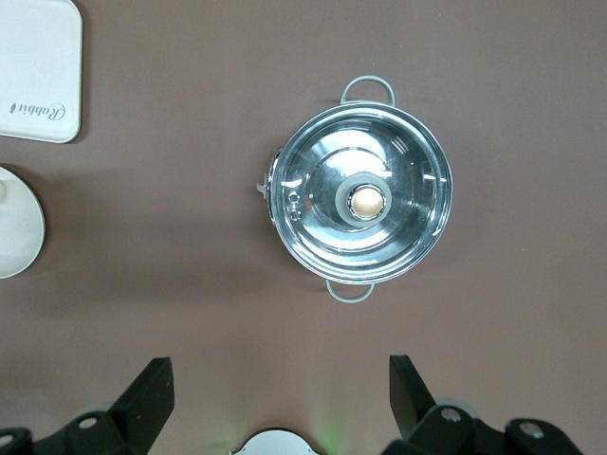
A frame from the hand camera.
Q: in the end effector's frame, how should the end effector translate to align with the pot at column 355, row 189? I need it in inches.
=> Right by 2.8 inches / up by 2.9 inches.
Tell me how much farther the gripper must advance to line up with the pot. I need it in inches.
=> 11.2 inches.
